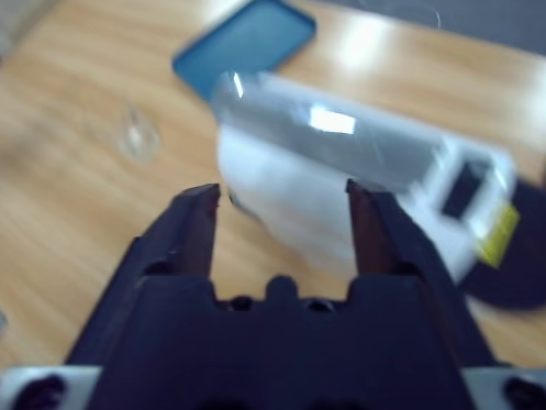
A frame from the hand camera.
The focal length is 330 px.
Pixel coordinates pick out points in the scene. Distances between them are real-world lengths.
<question>How far from the spot at pixel x=302, y=99 is the spot at pixel x=277, y=33?</question>
<answer>Straight line: 15.8 in.</answer>
<question>How far back from the lens is the spot at pixel x=179, y=61?</question>
<answer>It's 23.2 in away.</answer>
<question>Give the range difference of the spot at pixel x=277, y=33 relative to the spot at pixel x=302, y=99.</question>
<answer>The spot at pixel x=277, y=33 sits 13.1 in further back.</answer>
<question>At what distance from the camera does the spot at pixel x=230, y=279 appear?</question>
<answer>Its depth is about 16.7 in.</answer>
<question>how far away is the spot at pixel x=434, y=20 from the spot at pixel x=179, y=61</question>
<answer>It comes to 53.5 in.</answer>
<question>Between the spot at pixel x=248, y=30 and the spot at pixel x=434, y=20, which is at greater depth?</question>
<answer>It's the spot at pixel x=434, y=20.</answer>
<question>distance from camera to the spot at pixel x=70, y=172?</question>
<answer>Roughly 21.6 in from the viewpoint.</answer>
